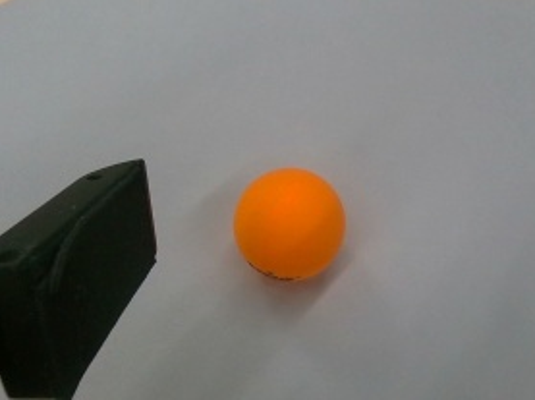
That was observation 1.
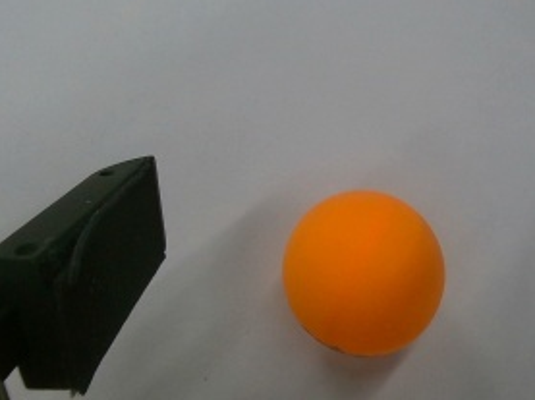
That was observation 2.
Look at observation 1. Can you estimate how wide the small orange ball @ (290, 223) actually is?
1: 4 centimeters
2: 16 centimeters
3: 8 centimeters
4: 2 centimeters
1
